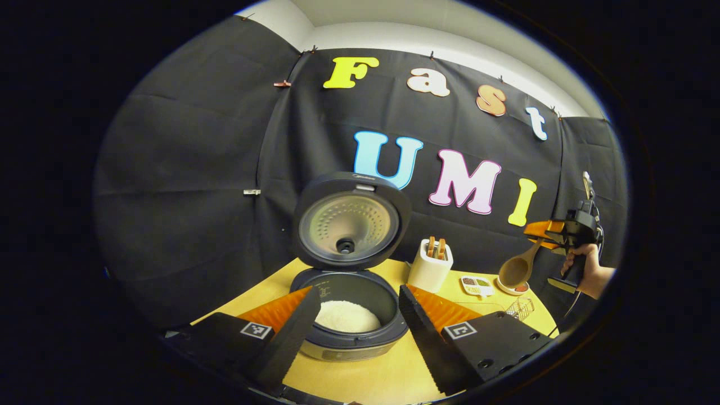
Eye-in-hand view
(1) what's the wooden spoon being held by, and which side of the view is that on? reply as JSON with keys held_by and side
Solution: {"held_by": "orange and black gripper", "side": "right"}
(2) camera to pixel (365, 292) distance pls
In centimeters, please.
Solution: About 39.4 cm from the camera.
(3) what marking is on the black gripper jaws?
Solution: square black-and-white tags
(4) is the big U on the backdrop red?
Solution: No, the U is light blue.
